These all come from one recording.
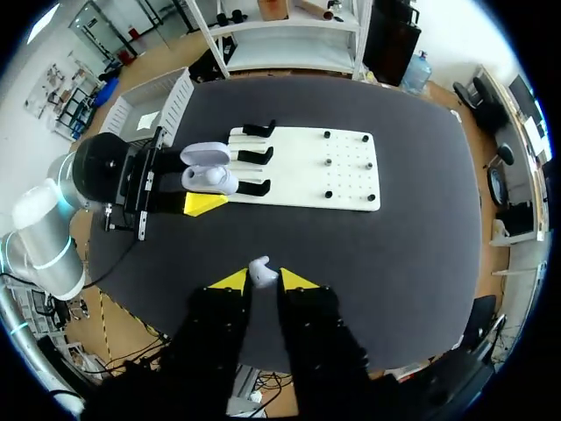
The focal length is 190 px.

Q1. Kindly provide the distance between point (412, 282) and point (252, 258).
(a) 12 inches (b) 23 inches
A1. a

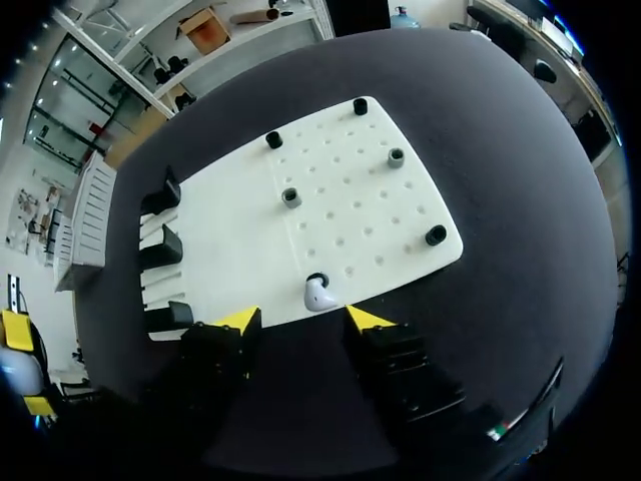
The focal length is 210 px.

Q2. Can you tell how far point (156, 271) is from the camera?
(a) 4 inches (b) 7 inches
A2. b

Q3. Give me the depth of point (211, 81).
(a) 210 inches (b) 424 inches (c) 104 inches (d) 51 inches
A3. d

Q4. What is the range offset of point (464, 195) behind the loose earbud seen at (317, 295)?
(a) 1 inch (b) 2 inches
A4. a

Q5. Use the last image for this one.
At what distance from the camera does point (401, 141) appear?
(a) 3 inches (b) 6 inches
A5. b

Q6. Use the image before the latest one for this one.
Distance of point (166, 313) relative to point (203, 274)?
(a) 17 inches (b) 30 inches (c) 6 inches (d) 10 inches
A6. c

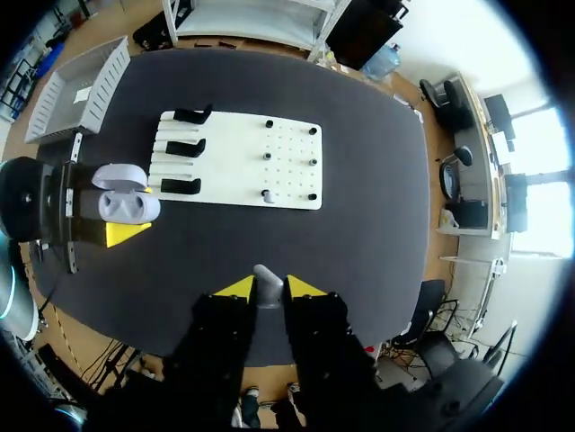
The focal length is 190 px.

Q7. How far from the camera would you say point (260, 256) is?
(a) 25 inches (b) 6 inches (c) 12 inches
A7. c

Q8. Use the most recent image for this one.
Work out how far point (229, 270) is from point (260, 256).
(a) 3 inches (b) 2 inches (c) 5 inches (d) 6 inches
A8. b

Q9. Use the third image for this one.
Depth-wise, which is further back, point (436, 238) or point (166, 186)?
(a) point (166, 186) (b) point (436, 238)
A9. b

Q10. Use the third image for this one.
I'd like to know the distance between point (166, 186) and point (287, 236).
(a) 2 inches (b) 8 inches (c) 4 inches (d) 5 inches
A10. b

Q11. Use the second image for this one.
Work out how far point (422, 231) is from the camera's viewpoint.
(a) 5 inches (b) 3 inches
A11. a

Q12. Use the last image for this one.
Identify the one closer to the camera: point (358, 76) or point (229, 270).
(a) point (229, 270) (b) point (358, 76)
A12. a

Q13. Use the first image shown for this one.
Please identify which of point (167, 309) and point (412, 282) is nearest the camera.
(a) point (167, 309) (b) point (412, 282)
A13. b

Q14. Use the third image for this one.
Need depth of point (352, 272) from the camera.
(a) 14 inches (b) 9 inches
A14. a

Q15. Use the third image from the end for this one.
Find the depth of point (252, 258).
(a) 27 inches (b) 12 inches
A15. b

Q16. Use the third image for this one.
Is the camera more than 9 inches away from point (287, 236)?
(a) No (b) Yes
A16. b

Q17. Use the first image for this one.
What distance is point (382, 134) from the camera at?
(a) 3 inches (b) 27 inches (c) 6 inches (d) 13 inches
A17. d

